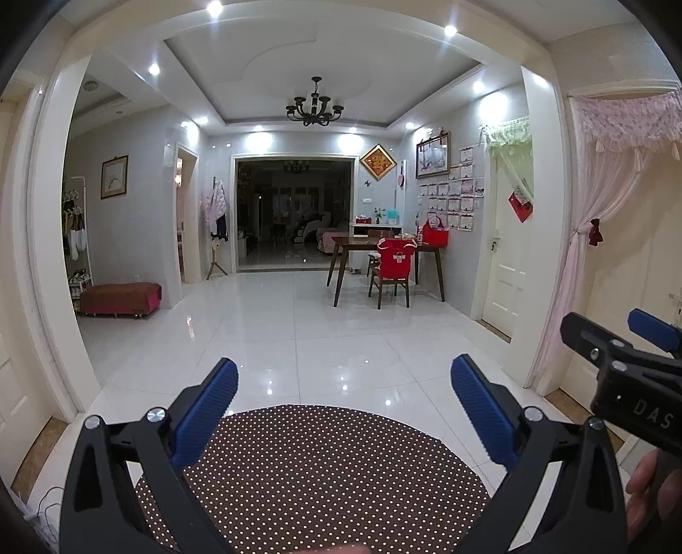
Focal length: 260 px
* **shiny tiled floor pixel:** 299,324
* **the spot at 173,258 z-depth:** 2.72 m
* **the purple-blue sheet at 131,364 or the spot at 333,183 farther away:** not in view
